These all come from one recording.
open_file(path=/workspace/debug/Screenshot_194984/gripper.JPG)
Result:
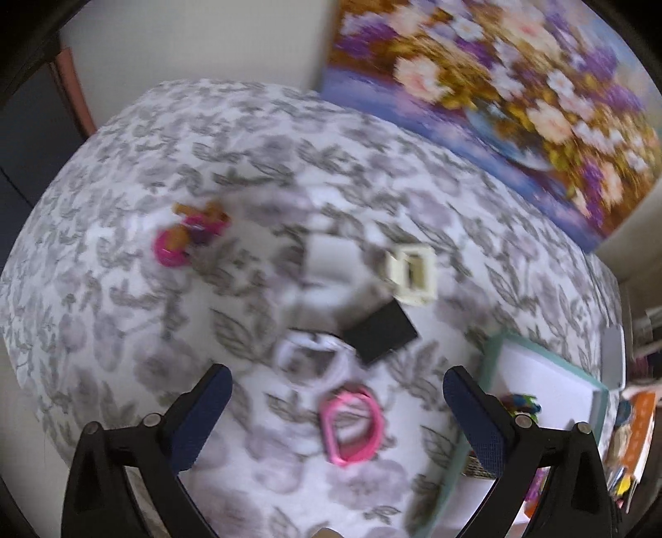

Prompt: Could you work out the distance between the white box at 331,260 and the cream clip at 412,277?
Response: 73 millimeters.

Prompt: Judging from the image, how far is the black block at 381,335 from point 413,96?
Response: 346 millimeters.

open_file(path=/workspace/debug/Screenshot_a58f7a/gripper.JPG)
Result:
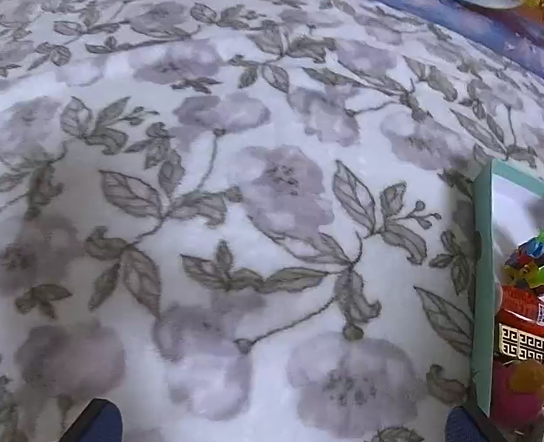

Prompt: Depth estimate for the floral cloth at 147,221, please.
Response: 225 millimeters.

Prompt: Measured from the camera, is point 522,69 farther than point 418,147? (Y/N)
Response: Y.

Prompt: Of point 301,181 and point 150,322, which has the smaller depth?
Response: Point 150,322.

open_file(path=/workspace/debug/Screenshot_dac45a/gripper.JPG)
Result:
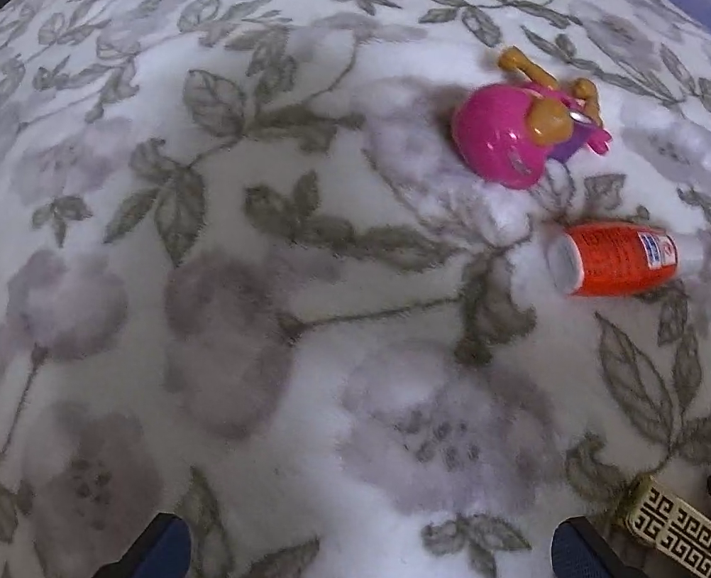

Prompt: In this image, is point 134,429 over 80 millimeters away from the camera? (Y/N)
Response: Y.

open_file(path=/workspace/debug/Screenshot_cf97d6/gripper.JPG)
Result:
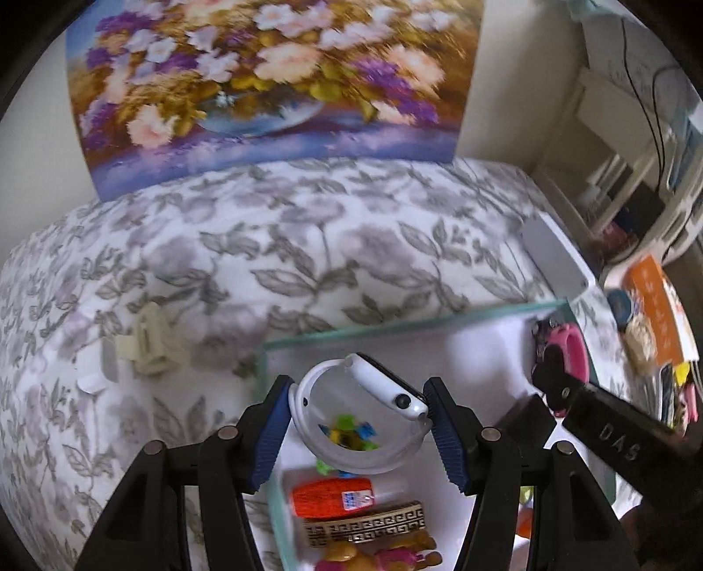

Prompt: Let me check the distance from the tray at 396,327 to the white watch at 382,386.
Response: 92 millimeters.

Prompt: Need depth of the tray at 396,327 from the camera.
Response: 188 millimeters.

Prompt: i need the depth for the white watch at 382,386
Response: 100 millimeters.

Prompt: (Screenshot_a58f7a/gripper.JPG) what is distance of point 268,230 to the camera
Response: 230 millimeters.

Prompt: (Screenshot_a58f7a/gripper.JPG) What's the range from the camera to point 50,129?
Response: 258 millimeters.

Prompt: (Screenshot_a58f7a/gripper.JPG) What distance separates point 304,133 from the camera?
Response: 278 millimeters.

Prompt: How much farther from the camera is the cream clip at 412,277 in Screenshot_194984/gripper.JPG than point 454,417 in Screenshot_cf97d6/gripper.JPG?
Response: 137 millimeters.

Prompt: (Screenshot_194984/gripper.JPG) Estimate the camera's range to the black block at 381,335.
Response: 192 millimeters.

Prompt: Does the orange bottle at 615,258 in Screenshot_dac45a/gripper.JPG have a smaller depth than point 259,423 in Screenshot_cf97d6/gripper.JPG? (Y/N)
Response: N.

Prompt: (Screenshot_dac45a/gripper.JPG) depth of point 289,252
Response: 150 millimeters.

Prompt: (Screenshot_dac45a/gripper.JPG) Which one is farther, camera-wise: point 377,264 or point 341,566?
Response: Point 377,264.

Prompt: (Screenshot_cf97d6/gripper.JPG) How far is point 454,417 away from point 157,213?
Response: 375 millimeters.

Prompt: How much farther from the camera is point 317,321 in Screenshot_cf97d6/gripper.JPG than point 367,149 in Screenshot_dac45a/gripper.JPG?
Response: 46 millimeters.

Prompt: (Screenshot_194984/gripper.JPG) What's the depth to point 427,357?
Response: 216 millimeters.

